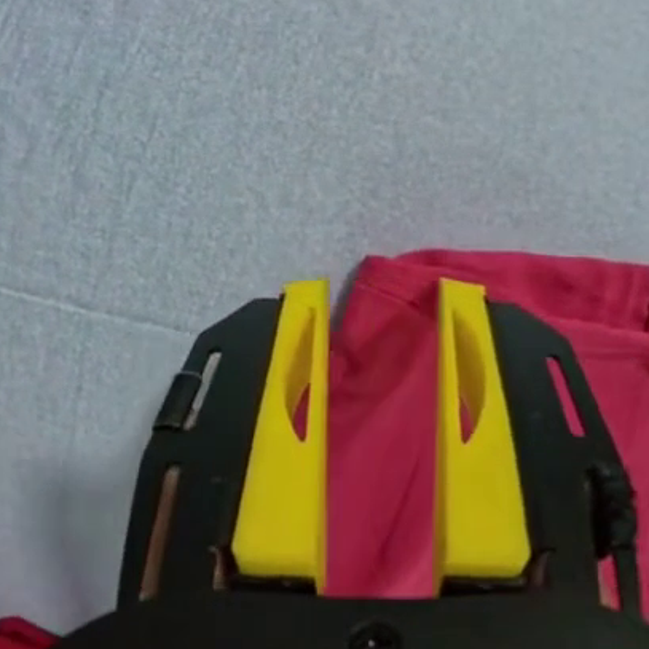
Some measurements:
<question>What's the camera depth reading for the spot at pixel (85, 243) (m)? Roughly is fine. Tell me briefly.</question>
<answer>The depth of the spot at pixel (85, 243) is 0.19 metres.</answer>
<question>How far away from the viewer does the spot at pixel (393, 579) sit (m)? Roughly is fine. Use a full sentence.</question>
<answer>Relative to the camera, the spot at pixel (393, 579) sits at a depth of 0.24 metres.</answer>
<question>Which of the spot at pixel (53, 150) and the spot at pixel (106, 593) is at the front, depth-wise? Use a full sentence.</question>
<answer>Between the spot at pixel (53, 150) and the spot at pixel (106, 593), the lens is nearest to the spot at pixel (53, 150).</answer>
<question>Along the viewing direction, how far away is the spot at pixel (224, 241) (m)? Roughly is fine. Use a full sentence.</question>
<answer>In this image, the depth of the spot at pixel (224, 241) is roughly 0.20 metres.</answer>
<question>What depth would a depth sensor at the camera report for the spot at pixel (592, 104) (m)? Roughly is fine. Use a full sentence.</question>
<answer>The spot at pixel (592, 104) has a depth from the camera of 0.20 metres.</answer>
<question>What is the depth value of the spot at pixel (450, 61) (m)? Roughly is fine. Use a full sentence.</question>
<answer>From the lens, the spot at pixel (450, 61) is about 0.19 metres away.</answer>
